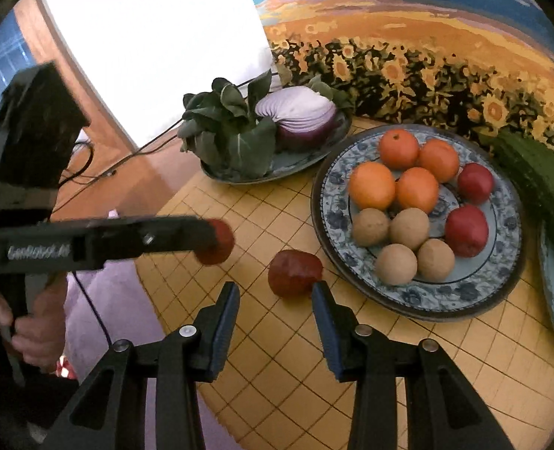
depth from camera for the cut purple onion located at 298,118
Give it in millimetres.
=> 183 mm
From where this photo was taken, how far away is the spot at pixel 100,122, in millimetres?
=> 364 mm
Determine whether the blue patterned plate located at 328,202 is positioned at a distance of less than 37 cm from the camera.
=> Yes
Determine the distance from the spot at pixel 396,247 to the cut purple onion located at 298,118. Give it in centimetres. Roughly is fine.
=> 13 cm
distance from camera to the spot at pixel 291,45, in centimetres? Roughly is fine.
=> 22 cm
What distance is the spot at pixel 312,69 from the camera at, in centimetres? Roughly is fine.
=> 23 cm
